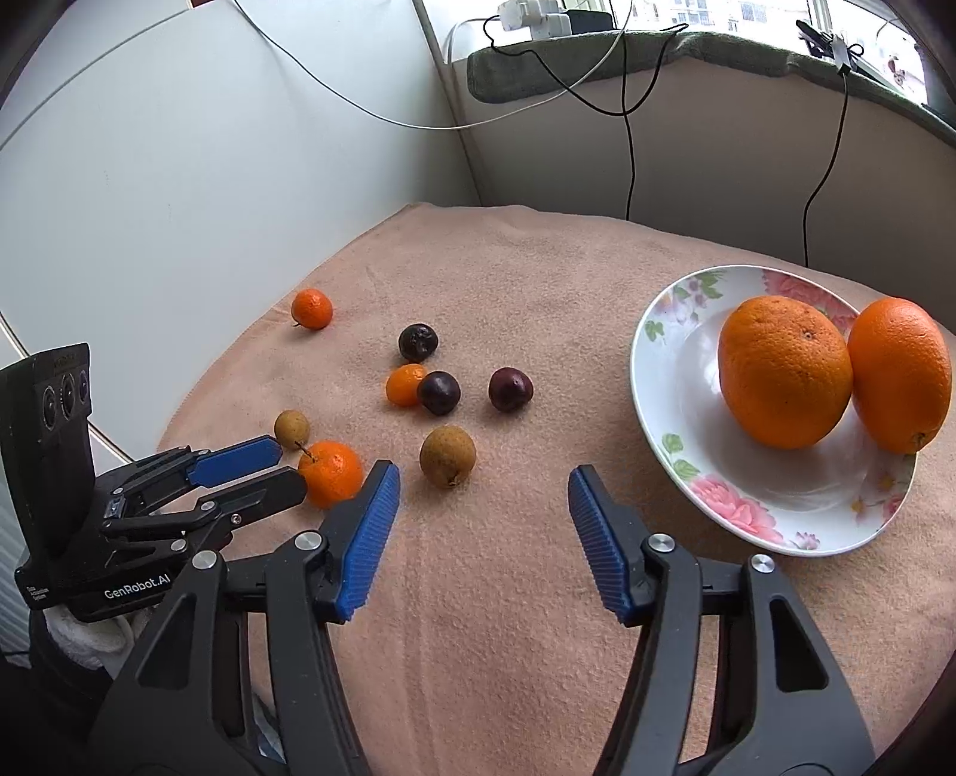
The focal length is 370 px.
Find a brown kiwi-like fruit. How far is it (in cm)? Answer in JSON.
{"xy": [446, 459], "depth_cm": 16.5}
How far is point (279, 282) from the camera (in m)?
0.36
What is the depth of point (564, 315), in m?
0.24
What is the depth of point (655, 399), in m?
0.15
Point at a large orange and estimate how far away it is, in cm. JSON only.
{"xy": [781, 357], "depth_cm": 10.9}
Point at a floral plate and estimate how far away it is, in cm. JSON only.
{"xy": [758, 486], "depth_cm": 12.2}
